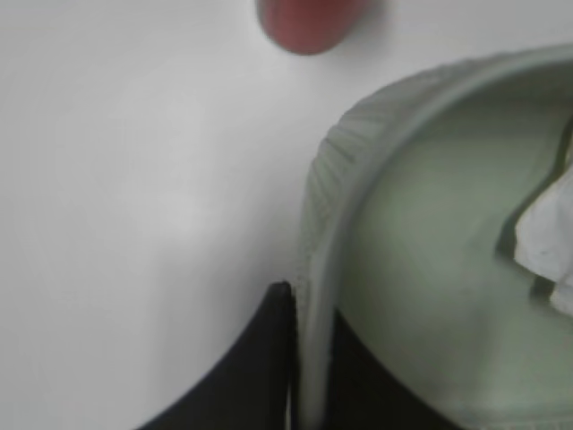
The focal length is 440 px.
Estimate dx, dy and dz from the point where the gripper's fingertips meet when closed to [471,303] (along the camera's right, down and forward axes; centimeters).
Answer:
(7.1, 0.8, 5.7)

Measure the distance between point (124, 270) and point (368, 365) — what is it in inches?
7.10

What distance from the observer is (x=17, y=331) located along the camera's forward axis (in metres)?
0.22

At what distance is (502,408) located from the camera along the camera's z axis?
17.8 cm

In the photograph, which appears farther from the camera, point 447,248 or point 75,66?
point 75,66

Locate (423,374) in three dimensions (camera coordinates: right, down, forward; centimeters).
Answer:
(5.2, 6.7, 17.2)

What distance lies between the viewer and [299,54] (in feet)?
0.76

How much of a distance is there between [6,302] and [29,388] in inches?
1.79

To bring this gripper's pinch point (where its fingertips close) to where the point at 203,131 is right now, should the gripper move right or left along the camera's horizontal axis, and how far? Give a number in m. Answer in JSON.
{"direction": "left", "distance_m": 0.047}

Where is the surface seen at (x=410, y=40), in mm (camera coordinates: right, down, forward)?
(67, -89, 242)

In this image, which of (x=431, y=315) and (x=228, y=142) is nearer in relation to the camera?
(x=431, y=315)

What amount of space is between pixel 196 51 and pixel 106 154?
71 mm

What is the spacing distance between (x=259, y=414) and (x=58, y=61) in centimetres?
21.9

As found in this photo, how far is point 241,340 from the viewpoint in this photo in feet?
0.29

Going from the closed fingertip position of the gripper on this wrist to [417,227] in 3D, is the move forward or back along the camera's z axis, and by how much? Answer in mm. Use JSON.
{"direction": "forward", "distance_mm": 51}

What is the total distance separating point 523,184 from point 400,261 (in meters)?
0.06

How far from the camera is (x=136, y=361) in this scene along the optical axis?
231 mm

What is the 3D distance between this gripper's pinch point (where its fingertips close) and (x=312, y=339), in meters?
0.03

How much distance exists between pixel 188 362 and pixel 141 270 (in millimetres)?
55

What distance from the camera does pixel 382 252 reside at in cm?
16.9

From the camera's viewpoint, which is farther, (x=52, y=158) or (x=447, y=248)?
(x=52, y=158)

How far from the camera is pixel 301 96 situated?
237mm

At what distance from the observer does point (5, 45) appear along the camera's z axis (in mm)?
220

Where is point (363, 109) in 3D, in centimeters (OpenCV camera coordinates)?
(3.8, -4.7, 22.2)

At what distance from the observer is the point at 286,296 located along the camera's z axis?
0.11m
